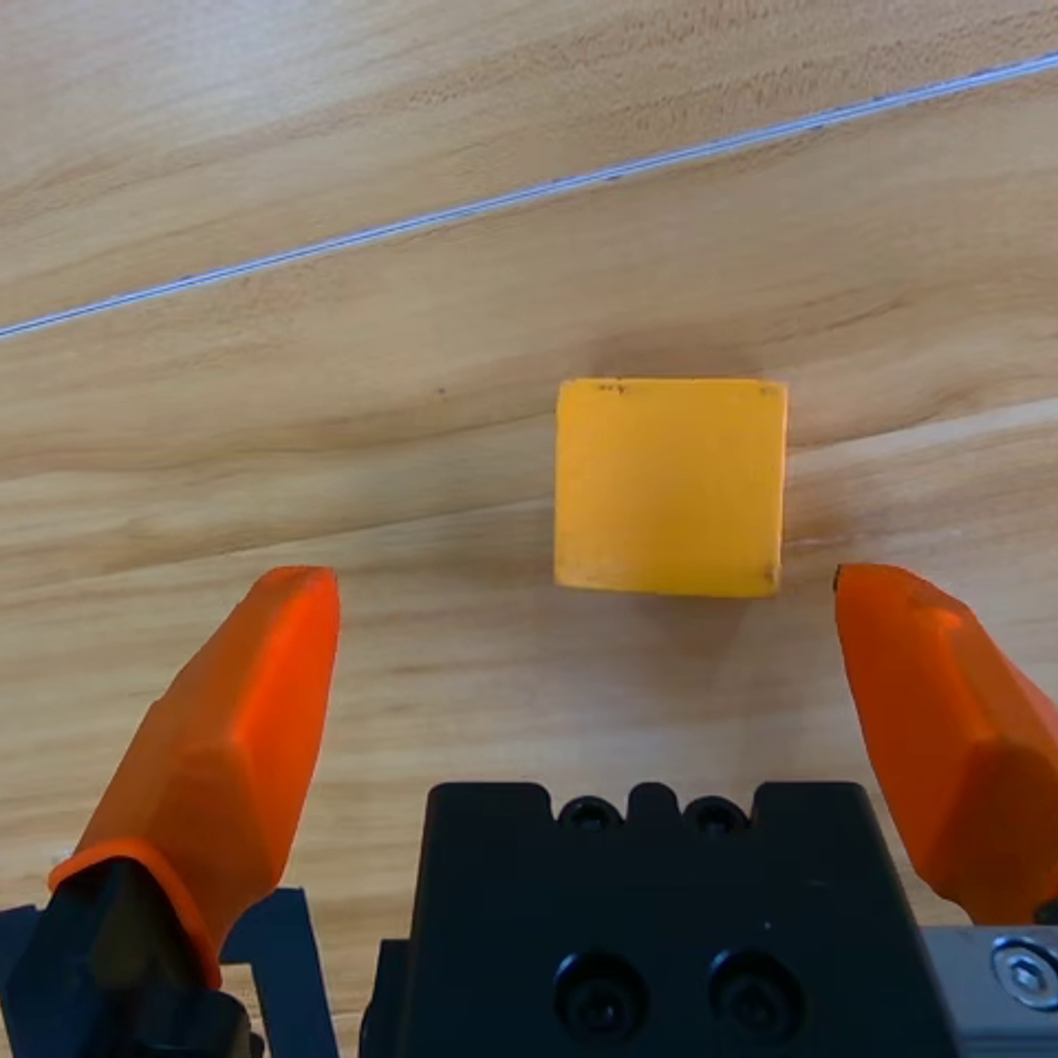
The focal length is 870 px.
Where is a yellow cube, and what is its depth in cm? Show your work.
Pixel: (668, 461)
Edge pixels: (556, 482), (783, 489)
Size in the image = sqrt((783 - 556)^2 + (489 - 482)^2) = 227 px
True size: about 3.9 cm
Depth = focal length * true size / size in the image = 870 * 3.9 / 227 = 14.9 cm
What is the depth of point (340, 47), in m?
0.19
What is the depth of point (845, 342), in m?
0.18
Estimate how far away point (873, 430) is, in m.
0.18
